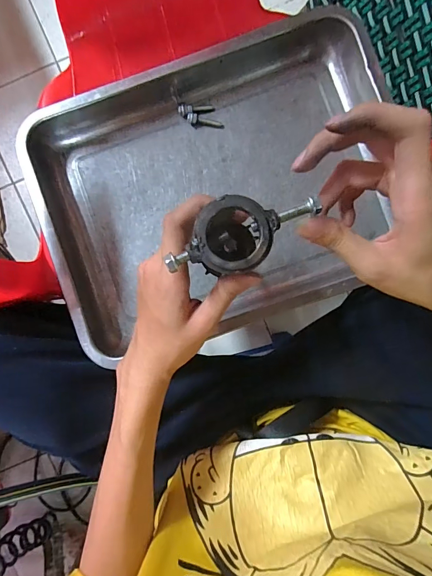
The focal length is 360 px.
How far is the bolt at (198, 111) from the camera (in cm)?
41.8
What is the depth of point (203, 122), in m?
0.41
